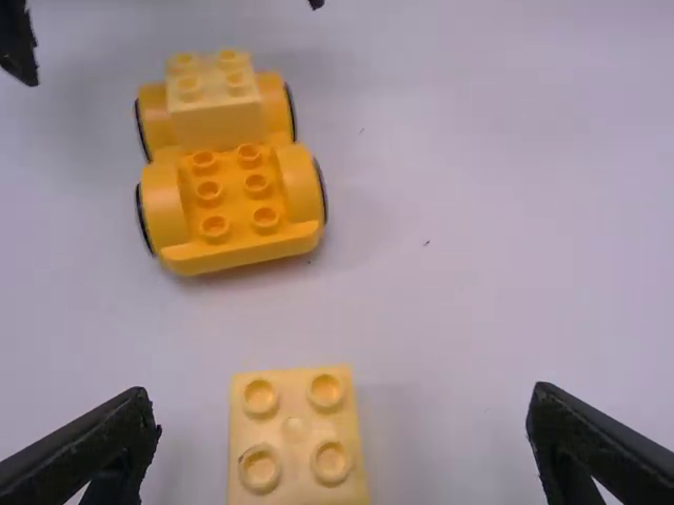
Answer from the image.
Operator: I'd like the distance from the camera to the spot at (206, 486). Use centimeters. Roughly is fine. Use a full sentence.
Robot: The estimated depth of the spot at (206, 486) from the camera is 11 centimeters.
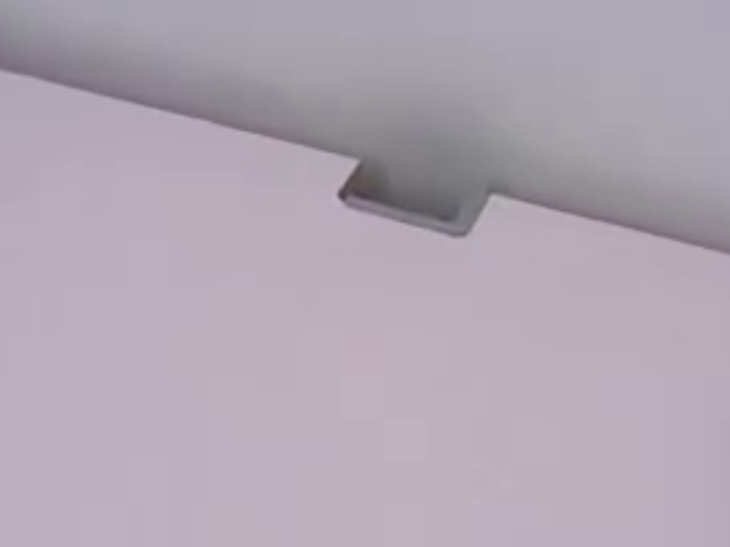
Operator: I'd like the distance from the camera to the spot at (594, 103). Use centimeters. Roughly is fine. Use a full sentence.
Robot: The estimated depth of the spot at (594, 103) from the camera is 46 centimeters.
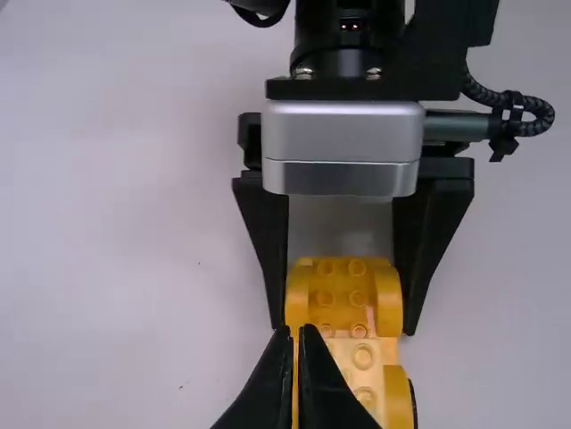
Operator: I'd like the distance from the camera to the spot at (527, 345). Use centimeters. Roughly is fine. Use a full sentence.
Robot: The estimated depth of the spot at (527, 345) from the camera is 17 centimeters.
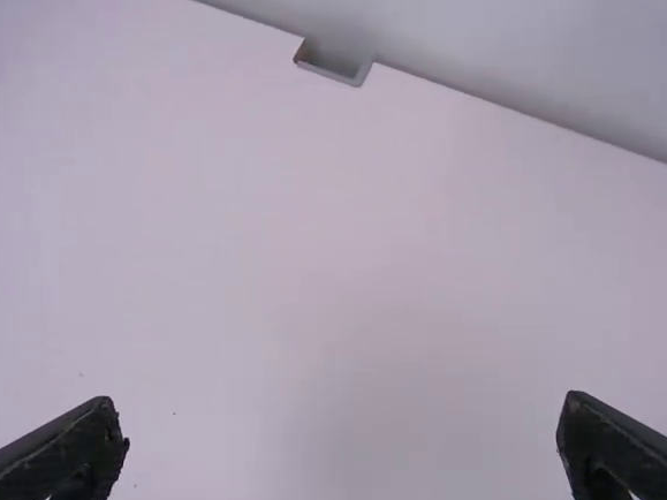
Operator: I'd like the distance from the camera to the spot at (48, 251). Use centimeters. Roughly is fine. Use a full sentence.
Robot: The estimated depth of the spot at (48, 251) from the camera is 33 centimeters.
